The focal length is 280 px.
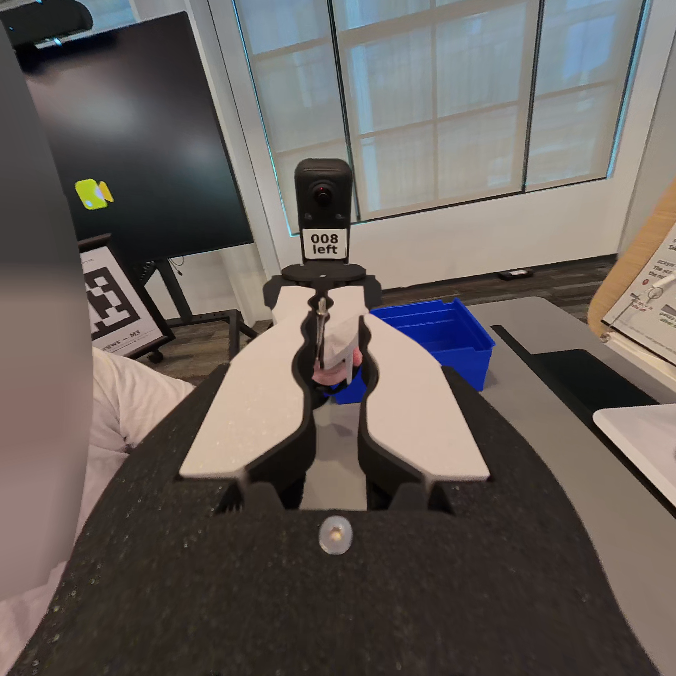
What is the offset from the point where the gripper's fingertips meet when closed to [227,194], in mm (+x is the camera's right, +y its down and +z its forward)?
(-591, -760, 1383)

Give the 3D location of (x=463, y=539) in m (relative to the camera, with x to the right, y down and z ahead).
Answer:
(0.021, 0.034, 0.049)

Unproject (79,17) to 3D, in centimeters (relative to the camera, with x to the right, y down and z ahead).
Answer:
(-104.7, -130.0, 114.9)

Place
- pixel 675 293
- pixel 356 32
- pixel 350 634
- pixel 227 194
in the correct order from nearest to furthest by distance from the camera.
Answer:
pixel 350 634, pixel 675 293, pixel 227 194, pixel 356 32

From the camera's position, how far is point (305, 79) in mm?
2349

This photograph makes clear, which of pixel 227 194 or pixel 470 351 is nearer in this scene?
pixel 470 351

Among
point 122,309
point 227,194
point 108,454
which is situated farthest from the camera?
point 227,194

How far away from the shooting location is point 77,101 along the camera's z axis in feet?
4.361

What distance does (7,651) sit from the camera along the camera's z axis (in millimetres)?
247

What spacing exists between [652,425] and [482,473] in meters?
0.515

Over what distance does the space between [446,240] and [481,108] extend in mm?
1064

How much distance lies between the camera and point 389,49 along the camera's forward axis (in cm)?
224.7

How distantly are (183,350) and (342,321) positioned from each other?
2.923m

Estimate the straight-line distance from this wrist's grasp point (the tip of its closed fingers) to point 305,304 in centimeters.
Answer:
5.5

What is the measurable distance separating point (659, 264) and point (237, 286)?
2.823 m

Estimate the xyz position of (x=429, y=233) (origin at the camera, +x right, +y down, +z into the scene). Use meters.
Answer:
(0.894, -1.026, 2.787)

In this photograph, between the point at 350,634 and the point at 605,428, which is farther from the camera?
the point at 605,428

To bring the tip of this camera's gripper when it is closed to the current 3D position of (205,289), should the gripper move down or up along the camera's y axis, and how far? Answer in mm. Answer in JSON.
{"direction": "up", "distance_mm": 514}

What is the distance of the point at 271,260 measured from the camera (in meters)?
2.767

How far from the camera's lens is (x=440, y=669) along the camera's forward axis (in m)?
0.036

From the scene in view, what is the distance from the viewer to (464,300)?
2603 mm

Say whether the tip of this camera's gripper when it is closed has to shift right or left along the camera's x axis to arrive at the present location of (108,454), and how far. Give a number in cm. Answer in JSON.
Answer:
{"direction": "left", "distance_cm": 29.9}

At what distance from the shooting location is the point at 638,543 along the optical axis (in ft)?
0.924

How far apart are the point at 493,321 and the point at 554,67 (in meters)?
2.954

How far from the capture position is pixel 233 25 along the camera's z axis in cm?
215.8

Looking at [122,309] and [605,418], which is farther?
[122,309]

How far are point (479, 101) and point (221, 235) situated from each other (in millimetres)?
2439
